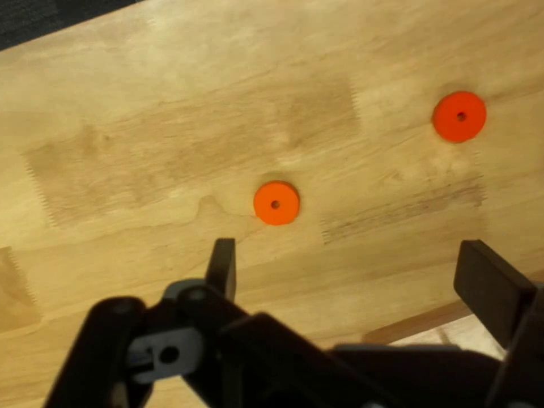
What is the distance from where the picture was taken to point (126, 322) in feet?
0.33

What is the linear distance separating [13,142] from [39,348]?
191mm

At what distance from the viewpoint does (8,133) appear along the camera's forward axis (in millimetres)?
333

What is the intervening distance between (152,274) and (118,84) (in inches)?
6.28

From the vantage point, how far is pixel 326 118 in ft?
1.05

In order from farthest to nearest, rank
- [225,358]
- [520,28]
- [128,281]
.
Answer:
[128,281]
[520,28]
[225,358]

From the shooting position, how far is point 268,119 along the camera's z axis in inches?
12.71

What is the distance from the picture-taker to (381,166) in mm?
330

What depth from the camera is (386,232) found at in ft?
1.13

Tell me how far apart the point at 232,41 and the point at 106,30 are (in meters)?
0.09

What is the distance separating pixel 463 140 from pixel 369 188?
77mm

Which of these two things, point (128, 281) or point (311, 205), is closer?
point (311, 205)

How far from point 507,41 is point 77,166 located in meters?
0.34

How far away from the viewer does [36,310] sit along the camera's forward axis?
1.228 ft

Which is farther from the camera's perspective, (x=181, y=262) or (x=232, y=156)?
(x=181, y=262)

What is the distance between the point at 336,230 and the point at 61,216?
0.23 meters

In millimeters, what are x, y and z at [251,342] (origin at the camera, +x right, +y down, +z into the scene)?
(-4, 30, 88)

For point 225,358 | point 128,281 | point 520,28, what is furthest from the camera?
point 128,281

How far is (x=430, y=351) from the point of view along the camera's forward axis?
9.6 centimetres

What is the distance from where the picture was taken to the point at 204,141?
32.9cm

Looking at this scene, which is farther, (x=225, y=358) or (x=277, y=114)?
(x=277, y=114)

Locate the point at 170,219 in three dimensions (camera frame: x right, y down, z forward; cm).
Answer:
(-8.5, 1.3, 34.7)

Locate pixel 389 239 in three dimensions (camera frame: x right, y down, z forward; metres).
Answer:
(0.097, 0.029, 0.346)
